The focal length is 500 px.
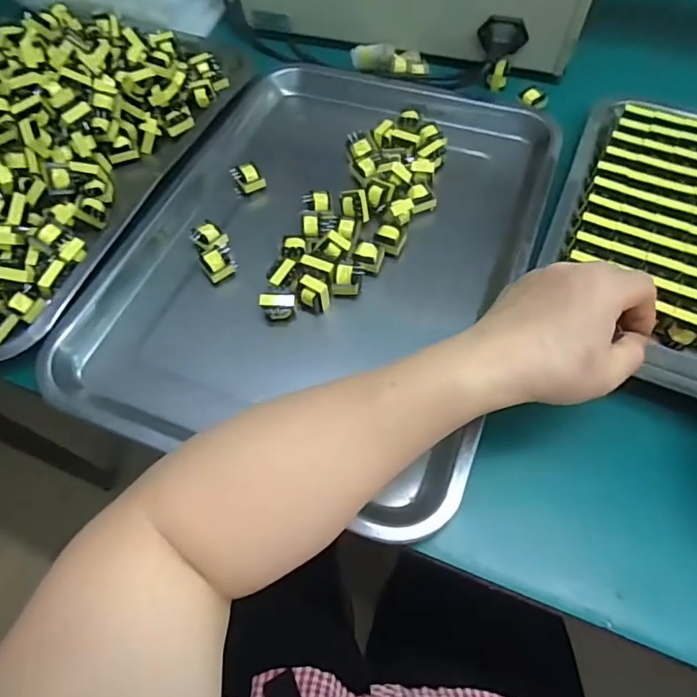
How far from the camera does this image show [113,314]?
14.48 inches

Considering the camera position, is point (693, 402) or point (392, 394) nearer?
point (392, 394)

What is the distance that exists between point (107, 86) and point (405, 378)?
38.9cm

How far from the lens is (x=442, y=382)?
24.5 centimetres

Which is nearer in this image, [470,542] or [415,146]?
[470,542]

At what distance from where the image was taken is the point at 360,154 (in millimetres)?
429

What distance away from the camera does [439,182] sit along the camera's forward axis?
437 mm

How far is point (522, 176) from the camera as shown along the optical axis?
42.0cm

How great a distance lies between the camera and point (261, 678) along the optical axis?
0.40 meters

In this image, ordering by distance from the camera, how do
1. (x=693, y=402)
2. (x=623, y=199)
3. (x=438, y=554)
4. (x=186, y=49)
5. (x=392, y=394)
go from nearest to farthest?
(x=392, y=394) < (x=438, y=554) < (x=693, y=402) < (x=623, y=199) < (x=186, y=49)

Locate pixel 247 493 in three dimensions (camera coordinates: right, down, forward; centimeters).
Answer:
(-4.6, 6.5, 22.5)

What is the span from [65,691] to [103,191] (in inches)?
14.37

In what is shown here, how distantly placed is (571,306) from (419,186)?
0.654 feet

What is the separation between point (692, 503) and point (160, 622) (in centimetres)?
30.8

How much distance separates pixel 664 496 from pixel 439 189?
28.6 cm

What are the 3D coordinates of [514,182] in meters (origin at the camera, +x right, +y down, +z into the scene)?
(0.139, -0.139, 0.419)

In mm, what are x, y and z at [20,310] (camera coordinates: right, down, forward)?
(-236, -27, 356)

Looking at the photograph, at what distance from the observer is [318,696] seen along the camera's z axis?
1.247 ft

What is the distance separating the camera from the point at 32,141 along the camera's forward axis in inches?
15.39

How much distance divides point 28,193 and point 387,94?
1.091ft

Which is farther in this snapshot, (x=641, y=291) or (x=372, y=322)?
(x=372, y=322)

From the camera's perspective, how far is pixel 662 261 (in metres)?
0.35

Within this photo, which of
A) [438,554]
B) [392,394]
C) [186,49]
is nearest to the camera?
[392,394]
